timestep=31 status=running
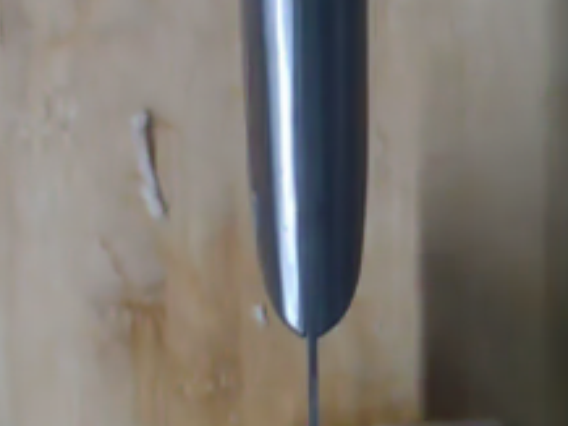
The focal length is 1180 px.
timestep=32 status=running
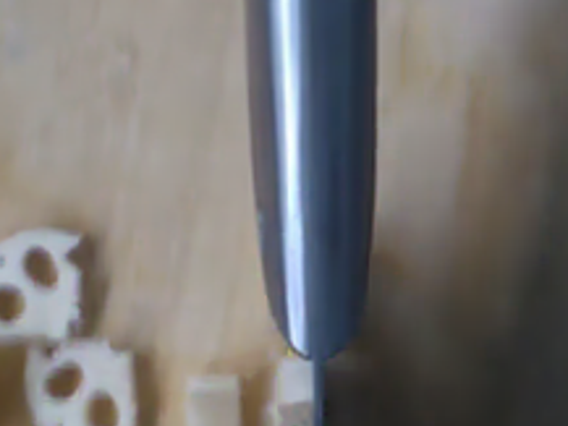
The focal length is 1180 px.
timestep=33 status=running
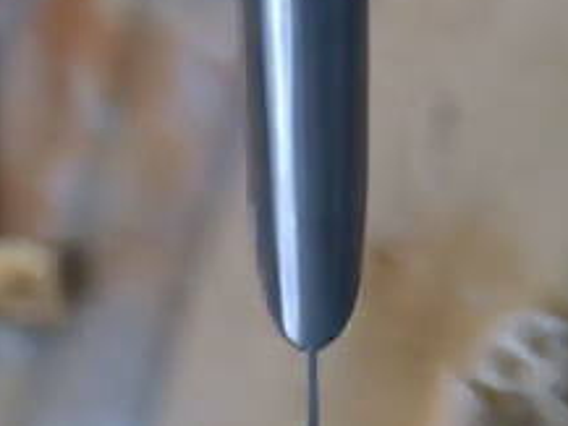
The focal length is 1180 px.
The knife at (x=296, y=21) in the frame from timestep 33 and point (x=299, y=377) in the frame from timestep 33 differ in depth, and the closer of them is the knife at (x=296, y=21) in the frame from timestep 33.
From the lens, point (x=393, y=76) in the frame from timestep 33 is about 358 millimetres away.
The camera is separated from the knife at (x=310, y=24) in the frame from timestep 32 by 145 millimetres.
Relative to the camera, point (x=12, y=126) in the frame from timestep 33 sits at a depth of 389 millimetres.
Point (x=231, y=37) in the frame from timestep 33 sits 379 millimetres from the camera.
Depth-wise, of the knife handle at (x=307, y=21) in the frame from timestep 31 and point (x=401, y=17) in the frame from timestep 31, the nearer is the knife handle at (x=307, y=21) in the frame from timestep 31.
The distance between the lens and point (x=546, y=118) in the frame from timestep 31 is 300 millimetres.
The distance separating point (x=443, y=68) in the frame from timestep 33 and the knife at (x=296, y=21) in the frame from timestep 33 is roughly 219 millimetres.
